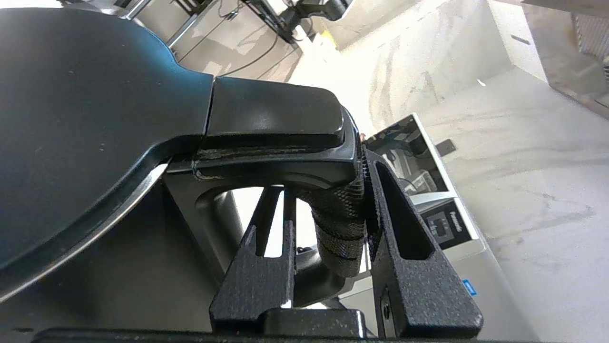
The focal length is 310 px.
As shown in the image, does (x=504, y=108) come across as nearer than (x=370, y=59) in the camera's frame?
Yes

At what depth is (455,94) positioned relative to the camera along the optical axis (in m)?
1.452

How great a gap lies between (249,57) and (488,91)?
105.1 centimetres

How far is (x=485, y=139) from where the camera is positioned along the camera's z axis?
1107 mm

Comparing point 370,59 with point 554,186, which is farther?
point 370,59

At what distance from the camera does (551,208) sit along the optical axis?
784 mm

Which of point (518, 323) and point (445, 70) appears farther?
point (445, 70)

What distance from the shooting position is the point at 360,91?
1513 millimetres

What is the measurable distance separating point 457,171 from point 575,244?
0.439m

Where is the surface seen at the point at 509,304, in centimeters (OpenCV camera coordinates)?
(35.4, 22.6, 52.4)

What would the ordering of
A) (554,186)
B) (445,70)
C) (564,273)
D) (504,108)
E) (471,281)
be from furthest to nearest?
(445,70)
(504,108)
(554,186)
(564,273)
(471,281)

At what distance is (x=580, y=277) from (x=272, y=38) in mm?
1258

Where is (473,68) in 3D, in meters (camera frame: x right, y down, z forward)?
(0.772, -0.483, 1.395)

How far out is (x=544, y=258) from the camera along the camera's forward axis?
0.713 m

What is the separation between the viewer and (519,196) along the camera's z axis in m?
0.865

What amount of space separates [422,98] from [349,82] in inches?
14.31

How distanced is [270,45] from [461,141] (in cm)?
87.6

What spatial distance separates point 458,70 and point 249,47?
0.961m

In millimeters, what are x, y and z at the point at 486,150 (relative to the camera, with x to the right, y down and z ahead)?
(636, -83, 1067)

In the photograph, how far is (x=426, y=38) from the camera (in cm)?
136.1

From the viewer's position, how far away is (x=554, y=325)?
0.618 m

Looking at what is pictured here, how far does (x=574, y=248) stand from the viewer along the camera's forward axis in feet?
2.256

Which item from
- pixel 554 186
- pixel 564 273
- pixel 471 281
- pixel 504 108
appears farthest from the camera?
pixel 504 108
